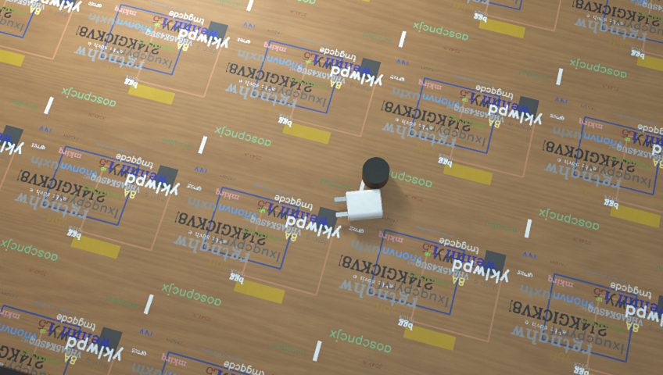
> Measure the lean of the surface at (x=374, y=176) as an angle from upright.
90 degrees
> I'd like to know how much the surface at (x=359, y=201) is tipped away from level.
0 degrees
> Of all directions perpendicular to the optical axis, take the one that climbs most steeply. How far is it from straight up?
73 degrees
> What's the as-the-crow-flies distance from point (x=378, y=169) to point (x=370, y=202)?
48 mm
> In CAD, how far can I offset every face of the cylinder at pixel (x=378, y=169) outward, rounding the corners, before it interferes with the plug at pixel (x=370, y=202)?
5 mm
